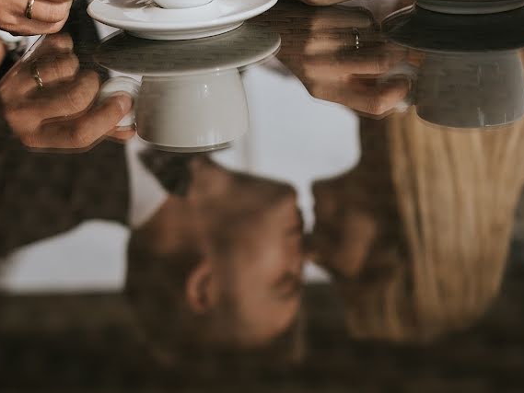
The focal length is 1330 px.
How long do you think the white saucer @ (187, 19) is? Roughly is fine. 13 cm.
